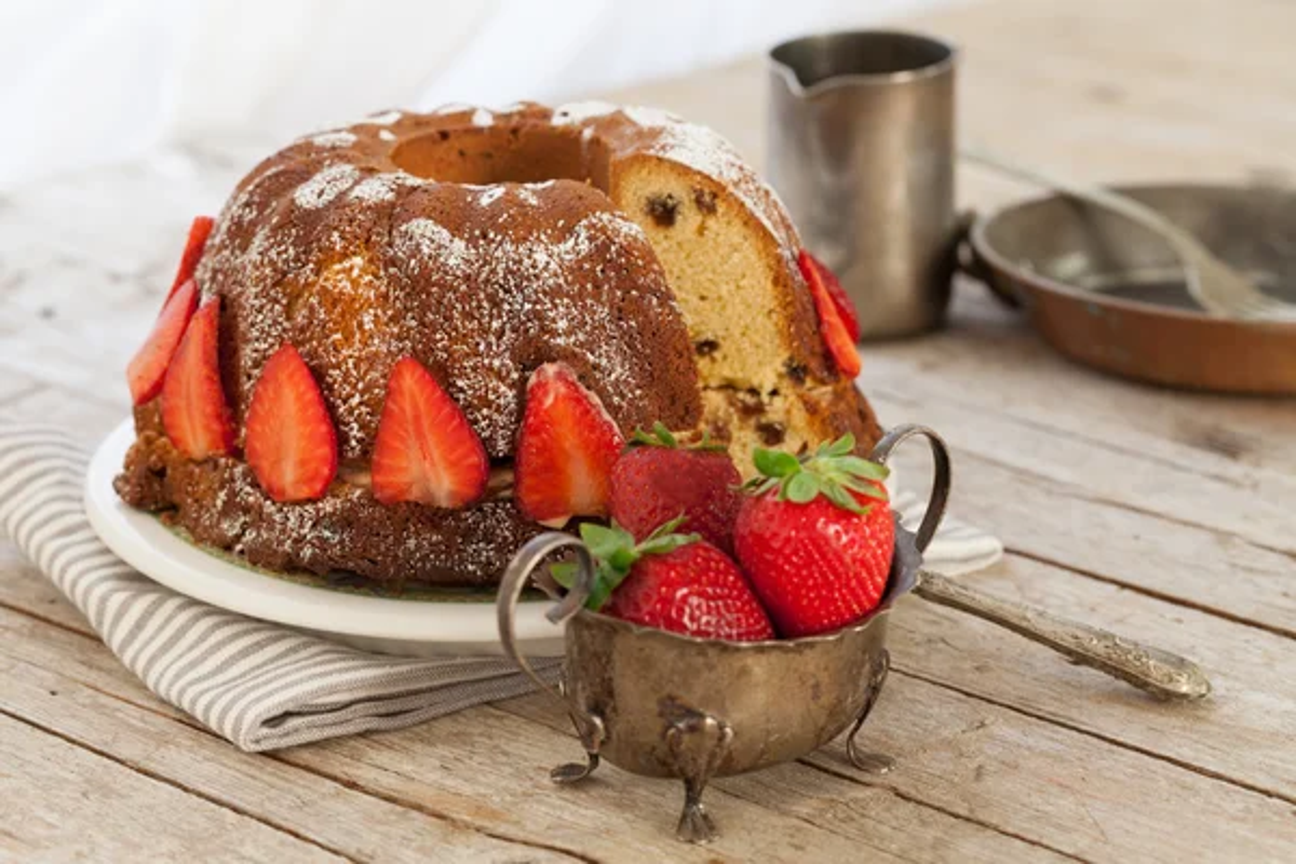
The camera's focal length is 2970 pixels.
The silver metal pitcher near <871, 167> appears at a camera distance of 1.139 m.
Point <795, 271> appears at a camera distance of 0.913 m.
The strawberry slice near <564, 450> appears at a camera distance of 0.845 m.
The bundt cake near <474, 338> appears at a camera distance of 0.859 m.
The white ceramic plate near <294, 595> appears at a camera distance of 0.857 m.
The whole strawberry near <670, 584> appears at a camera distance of 0.756 m.
